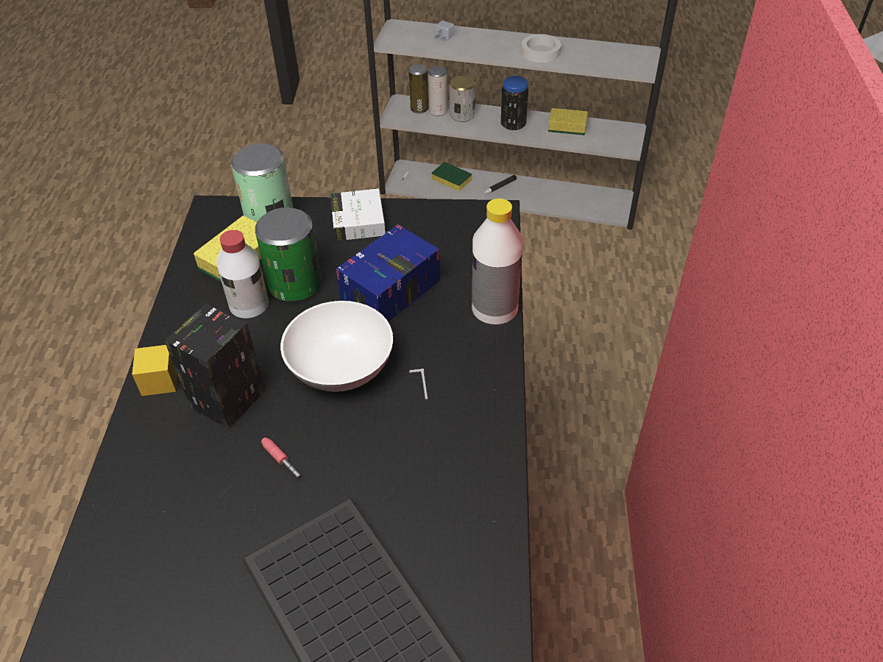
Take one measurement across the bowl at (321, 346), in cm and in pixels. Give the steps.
Real span: about 13.6 cm
Edges: (281, 346), (391, 346)
Span in the image = 391 - 281 = 110 px
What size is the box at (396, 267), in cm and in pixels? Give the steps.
Real span: about 12.9 cm
Edges: (354, 301), (429, 242)
Span in the image = sqrt((429 - 354)^2 + (301 - 242)^2) = 95 px
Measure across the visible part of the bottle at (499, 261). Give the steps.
Real span: about 6.0 cm
Edges: (472, 259), (521, 263)
Span in the image = sqrt((521 - 472)^2 + (263 - 259)^2) = 49 px
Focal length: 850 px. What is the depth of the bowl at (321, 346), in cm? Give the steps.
Depth = focal length * real span / span in the image = 850 * 13.6 / 110 = 105.1 cm
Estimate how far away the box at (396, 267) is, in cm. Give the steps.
Depth = focal length * real span / span in the image = 850 * 12.9 / 95 = 115.4 cm
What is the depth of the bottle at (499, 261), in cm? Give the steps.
Depth = focal length * real span / span in the image = 850 * 6.0 / 49 = 104.1 cm
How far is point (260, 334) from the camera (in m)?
1.120
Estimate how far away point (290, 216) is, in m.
1.110
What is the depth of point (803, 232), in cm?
89.4
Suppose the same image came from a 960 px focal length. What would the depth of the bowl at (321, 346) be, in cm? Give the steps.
Depth = focal length * real span / span in the image = 960 * 13.6 / 110 = 118.7 cm
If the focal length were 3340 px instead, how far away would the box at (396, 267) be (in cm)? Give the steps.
Depth = focal length * real span / span in the image = 3340 * 12.9 / 95 = 453.5 cm
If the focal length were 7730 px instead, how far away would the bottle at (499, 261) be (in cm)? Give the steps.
Depth = focal length * real span / span in the image = 7730 * 6.0 / 49 = 946.5 cm
